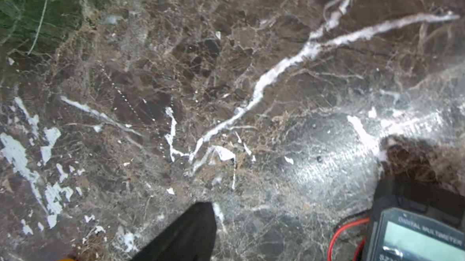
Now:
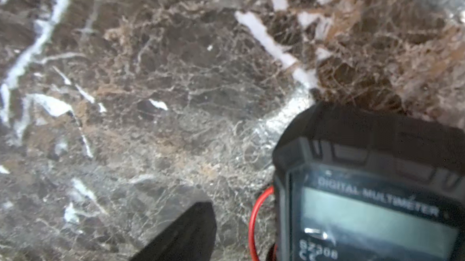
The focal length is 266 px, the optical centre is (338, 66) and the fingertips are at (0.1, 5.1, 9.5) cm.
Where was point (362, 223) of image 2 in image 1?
[419, 247]
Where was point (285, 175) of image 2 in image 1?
[380, 213]
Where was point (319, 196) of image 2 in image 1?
[396, 228]
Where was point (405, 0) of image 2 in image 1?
[438, 120]
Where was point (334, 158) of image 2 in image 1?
[409, 207]
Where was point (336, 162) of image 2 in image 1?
[410, 209]
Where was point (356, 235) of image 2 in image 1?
[415, 254]
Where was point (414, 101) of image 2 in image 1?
[443, 176]
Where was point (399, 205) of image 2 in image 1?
[441, 237]
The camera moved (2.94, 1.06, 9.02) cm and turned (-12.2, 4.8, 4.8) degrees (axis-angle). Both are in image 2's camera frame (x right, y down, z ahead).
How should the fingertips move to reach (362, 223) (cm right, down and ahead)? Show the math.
In image 1: (419, 247)
Lens distortion: small, but non-square pixels can throw off triangulation
Depth ≈ 7.9 cm
Right of the camera ≈ 0.7 cm
Down from the camera ≈ 4.4 cm
Offset = (right, down, depth) - fingertips = (0.7, 4.4, 7.9) - (0.1, 5.1, 9.5) = (0.6, -0.7, -1.6) cm
Would the fingertips close on that exact spot? maybe
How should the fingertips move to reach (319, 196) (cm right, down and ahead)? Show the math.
In image 1: (396, 228)
Lens distortion: small
Without the rotation = (396, 228) rotated by (12.2, -4.8, -4.8) degrees = (378, 153)
Disparity in x = 378 - 319 = 59 px
Pixels from centre = 378 - 338 = 40 px
Depth = (focal length × move right - pixels from centre × move ahead) / disparity = (266 × 2.94 - 40 × 9.02) / 59 = (782.04 - 360.8) / 59 = 421.24 / 59 = 7.1 cm
Right of the camera ≈ -0.5 cm
Down from the camera ≈ 3.3 cm
Offset = (right, down, depth) - fingertips = (-0.5, 3.3, 7.1) - (0.1, 5.1, 9.5) = (-0.6, -1.8, -2.4) cm
Would the fingertips close on that exact spot? no
